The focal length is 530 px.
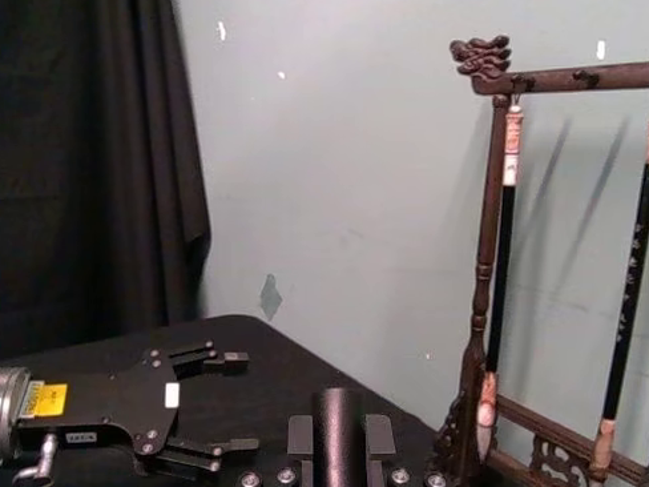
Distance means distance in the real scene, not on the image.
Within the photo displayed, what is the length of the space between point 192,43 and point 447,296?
67.3cm

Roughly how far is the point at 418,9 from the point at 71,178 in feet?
2.22

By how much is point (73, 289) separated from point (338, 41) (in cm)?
65.3

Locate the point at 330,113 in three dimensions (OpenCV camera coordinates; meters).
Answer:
(0.007, -0.154, 0.633)

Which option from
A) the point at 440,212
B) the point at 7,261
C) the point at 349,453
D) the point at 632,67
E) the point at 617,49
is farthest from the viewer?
the point at 7,261

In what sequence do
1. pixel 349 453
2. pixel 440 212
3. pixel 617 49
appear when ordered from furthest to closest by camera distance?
pixel 440 212 → pixel 617 49 → pixel 349 453

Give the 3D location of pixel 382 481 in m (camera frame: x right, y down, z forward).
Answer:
(0.015, 0.061, 0.131)

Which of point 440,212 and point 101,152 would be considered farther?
point 101,152

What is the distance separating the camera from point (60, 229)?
0.91 meters

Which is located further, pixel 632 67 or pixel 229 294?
pixel 229 294

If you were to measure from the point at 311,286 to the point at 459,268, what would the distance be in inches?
10.28

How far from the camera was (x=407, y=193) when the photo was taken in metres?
0.54

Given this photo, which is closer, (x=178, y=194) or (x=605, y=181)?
(x=605, y=181)

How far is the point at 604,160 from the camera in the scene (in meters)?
0.37

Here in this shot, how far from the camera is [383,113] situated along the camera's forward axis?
55.9 centimetres

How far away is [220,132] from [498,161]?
611 mm

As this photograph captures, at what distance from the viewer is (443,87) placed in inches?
19.25

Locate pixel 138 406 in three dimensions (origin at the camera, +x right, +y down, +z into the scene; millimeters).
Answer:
(-117, 103, 323)

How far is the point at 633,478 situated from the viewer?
30.9cm

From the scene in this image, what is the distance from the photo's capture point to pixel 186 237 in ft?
3.18

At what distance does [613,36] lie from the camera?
36.1cm

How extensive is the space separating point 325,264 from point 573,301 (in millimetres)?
340

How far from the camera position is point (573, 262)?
1.307ft
